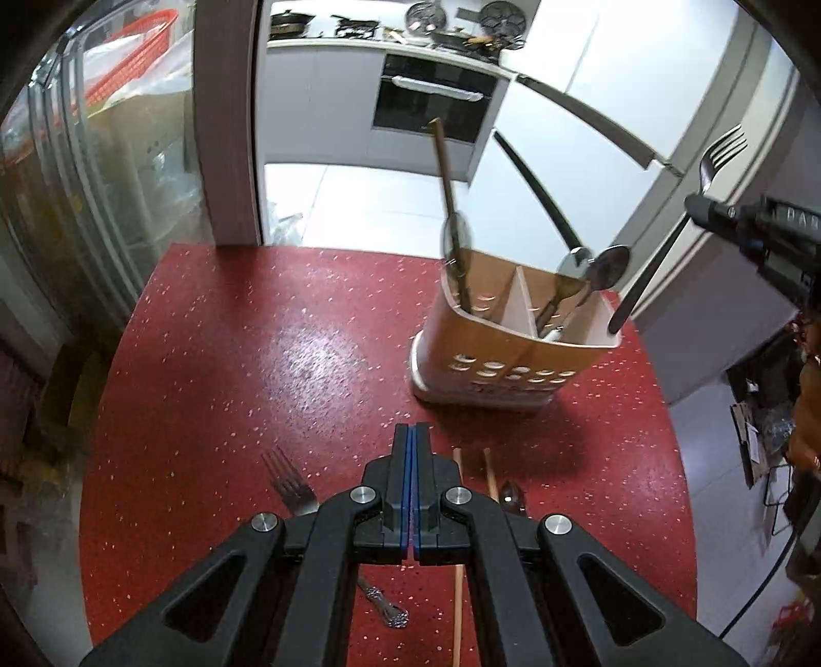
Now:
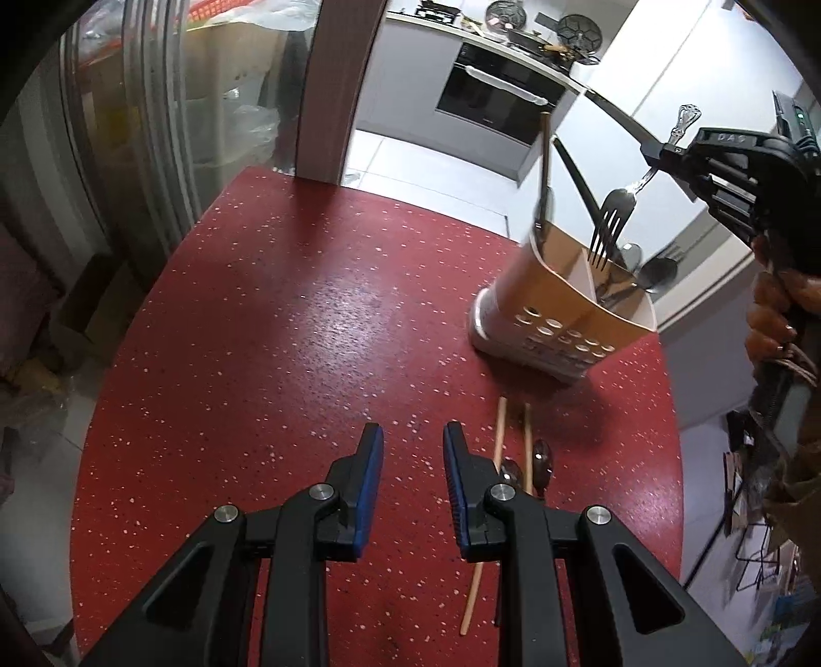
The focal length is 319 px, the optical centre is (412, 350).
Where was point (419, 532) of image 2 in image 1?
hidden
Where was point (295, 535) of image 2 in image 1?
on the gripper
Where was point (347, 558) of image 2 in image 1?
on the gripper
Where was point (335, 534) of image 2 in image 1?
on the gripper
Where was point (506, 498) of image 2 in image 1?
on the gripper
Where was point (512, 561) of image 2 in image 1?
on the gripper
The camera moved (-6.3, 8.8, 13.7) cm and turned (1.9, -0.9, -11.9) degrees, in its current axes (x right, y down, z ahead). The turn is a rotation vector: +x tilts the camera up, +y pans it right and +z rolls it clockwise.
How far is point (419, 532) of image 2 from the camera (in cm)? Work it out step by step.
Same point in image 1: hidden, so can't triangulate
Depth ≈ 16.7 cm
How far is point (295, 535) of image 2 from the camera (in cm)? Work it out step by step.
Same point in image 1: it moves with the camera, so can't triangulate
Depth ≈ 5.9 cm
